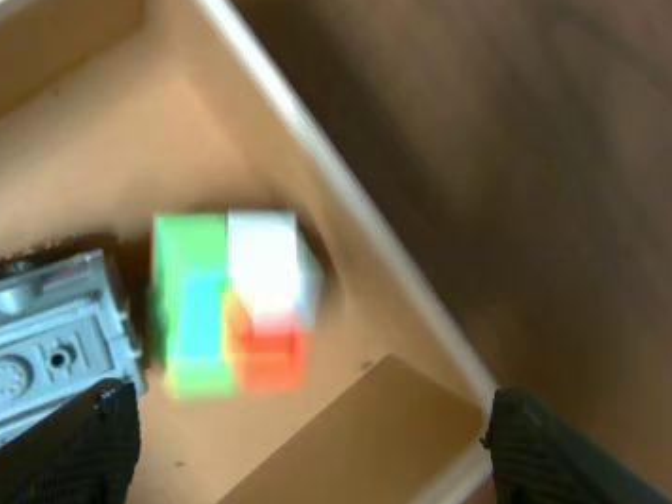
Q: Where does the colour cube located at (236,278) sit laterally compared with the fingertips, in cm?
A: Left: 2.6 centimeters.
Q: I need the approach-axis distance from the fingertips to the colour cube located at (236,278). (Unit: cm)
A: About 11.0 centimeters.
